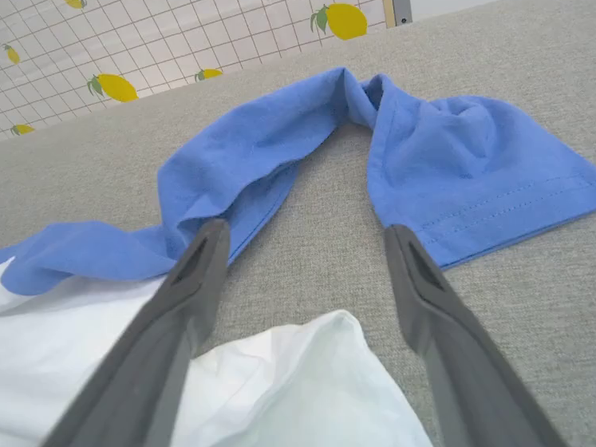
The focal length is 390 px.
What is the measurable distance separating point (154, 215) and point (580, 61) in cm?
28.7

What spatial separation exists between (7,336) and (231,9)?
803 mm

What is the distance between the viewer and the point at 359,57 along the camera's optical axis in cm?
33.0

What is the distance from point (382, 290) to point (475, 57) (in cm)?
20.2

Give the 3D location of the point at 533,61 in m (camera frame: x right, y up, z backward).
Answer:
(0.156, 0.107, -0.253)

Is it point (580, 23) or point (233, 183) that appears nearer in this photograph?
point (233, 183)

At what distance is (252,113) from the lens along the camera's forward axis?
0.21 metres

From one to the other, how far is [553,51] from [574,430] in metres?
0.24

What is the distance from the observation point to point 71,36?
85.5 cm

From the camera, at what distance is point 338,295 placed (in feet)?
0.57

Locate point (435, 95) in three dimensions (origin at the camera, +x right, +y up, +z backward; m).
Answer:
(0.090, 0.083, -0.252)

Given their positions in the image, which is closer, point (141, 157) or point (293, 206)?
point (293, 206)

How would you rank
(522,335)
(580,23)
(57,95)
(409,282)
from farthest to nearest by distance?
(57,95) → (580,23) → (522,335) → (409,282)

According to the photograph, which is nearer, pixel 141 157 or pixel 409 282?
pixel 409 282

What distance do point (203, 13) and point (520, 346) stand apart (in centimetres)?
87.9

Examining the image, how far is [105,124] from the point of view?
15.42 inches

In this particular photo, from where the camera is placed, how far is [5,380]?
16.7 centimetres

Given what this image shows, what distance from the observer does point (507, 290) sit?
157mm

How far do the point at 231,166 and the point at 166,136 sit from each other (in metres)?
0.16

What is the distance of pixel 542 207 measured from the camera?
172 mm

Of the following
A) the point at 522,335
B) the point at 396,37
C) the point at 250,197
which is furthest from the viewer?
the point at 396,37

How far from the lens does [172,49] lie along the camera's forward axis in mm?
872

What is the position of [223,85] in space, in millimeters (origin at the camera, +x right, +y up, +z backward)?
(-71, 134, -374)
